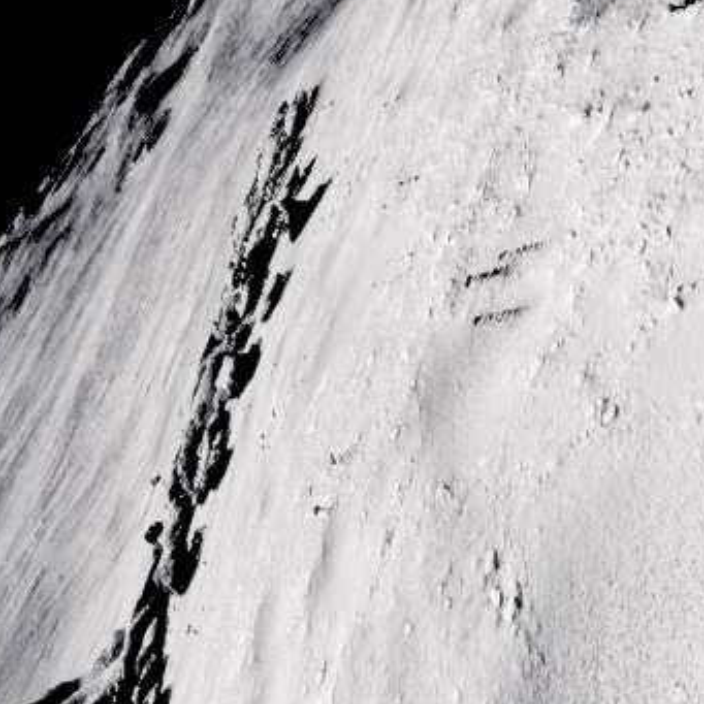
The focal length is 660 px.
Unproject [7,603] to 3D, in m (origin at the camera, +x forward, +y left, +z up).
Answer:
(27.92, 15.32, -11.12)

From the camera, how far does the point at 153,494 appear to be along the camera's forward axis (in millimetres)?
20216

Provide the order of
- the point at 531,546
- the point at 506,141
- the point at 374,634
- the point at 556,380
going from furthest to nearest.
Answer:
the point at 506,141 → the point at 374,634 → the point at 556,380 → the point at 531,546

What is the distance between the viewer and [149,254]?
46480 mm

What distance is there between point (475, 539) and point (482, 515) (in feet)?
0.30

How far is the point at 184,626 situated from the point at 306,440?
381 cm

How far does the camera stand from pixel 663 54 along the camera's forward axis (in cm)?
274

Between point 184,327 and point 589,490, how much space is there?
27.7m

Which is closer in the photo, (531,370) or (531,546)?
(531,546)

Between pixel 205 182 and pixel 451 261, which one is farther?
pixel 205 182

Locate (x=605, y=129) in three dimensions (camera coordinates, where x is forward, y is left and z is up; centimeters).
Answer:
(290, -104, 94)

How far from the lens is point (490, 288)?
3256mm

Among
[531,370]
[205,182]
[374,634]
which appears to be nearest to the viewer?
[531,370]

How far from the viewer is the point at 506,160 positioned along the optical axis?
12.3 feet

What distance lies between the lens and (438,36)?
6.91 meters

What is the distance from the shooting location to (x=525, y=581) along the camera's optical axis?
2.15 metres

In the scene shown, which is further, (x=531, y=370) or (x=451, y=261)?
(x=451, y=261)

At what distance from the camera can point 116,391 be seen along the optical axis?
34.7 meters

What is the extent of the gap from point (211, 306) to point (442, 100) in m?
19.8

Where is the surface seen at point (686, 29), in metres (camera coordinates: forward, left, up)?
(2.66, -1.26, 1.24)

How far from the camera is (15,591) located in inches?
1104

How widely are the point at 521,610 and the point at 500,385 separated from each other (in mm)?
940

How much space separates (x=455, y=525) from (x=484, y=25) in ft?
14.3
